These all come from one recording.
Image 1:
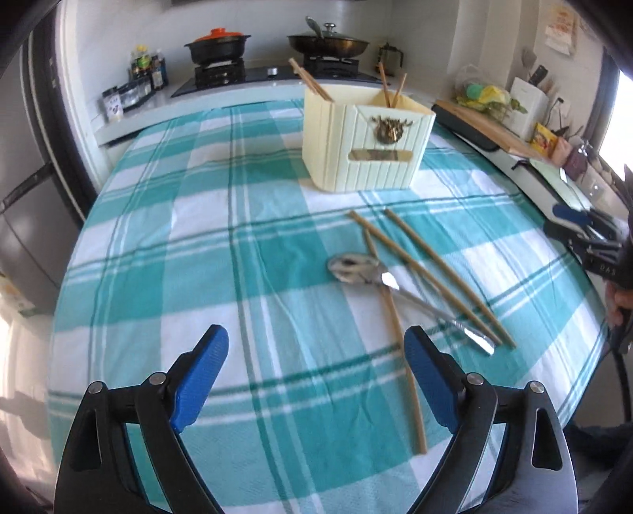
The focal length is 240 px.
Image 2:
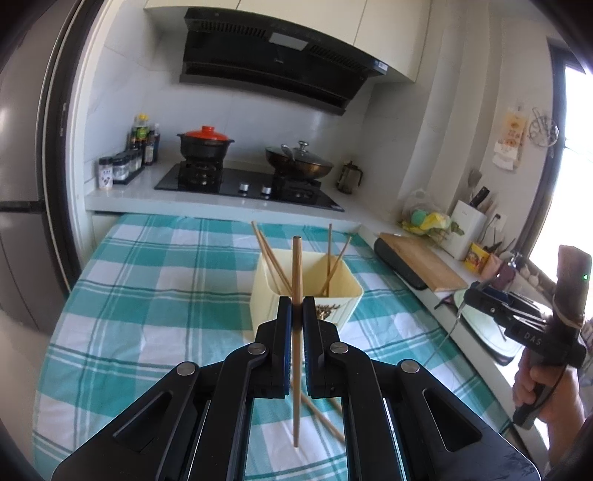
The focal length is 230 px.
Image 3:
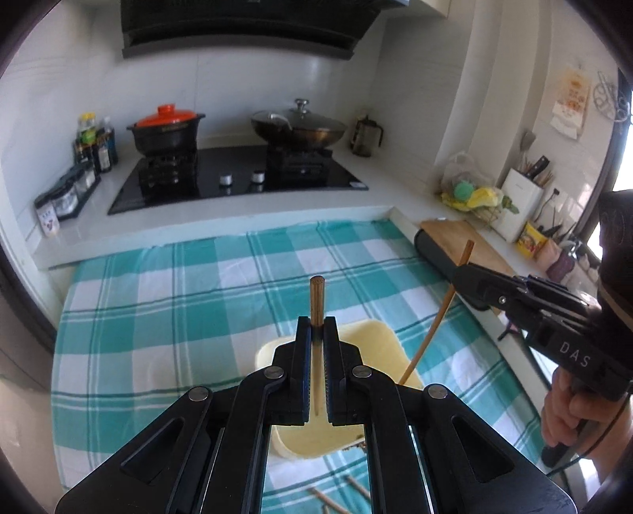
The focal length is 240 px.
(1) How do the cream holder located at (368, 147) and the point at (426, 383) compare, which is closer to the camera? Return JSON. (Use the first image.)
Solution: {"value": "point at (426, 383)"}
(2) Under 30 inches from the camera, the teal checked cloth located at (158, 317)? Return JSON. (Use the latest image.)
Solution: {"value": true}
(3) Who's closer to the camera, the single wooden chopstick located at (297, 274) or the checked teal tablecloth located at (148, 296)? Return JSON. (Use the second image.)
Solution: {"value": "single wooden chopstick"}
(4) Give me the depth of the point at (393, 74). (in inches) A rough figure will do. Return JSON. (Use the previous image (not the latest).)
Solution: {"value_in": 32}
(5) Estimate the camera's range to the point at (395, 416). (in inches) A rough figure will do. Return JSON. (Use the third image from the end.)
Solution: {"value_in": 6}
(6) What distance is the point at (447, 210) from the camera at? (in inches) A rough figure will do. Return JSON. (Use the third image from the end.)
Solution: {"value_in": 13}
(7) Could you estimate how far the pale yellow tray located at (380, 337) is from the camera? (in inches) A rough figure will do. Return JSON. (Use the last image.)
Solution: {"value_in": 11}
